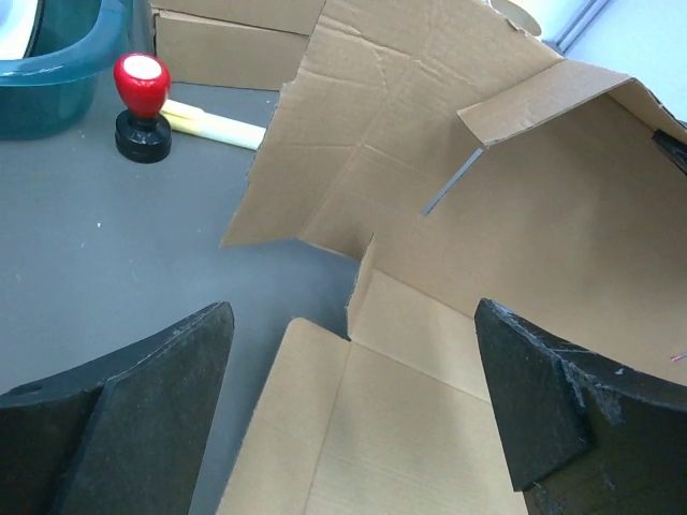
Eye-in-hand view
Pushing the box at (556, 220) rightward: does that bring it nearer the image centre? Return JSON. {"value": "no"}
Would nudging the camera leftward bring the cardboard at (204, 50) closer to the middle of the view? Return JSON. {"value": "yes"}
